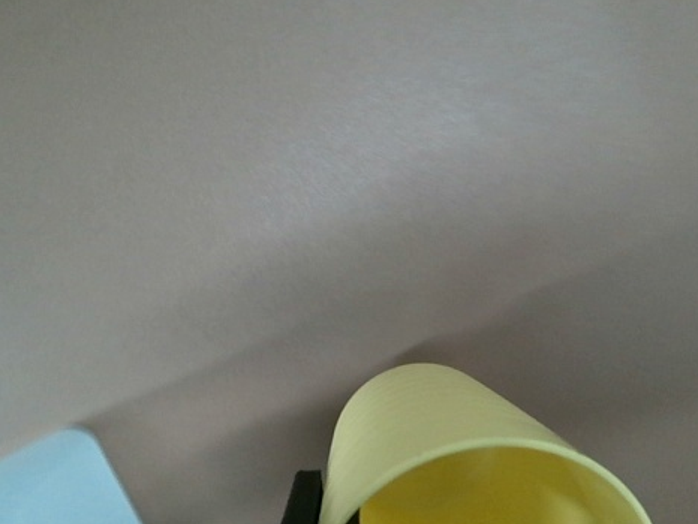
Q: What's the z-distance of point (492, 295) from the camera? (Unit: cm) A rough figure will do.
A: 22 centimeters.
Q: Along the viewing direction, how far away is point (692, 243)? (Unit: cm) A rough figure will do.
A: 21 centimeters.
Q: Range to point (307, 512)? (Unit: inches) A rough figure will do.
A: 5 inches.
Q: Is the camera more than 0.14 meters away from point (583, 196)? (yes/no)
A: Yes.
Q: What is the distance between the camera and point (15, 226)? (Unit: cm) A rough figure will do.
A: 24 centimeters.
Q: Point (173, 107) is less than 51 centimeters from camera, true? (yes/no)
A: Yes.
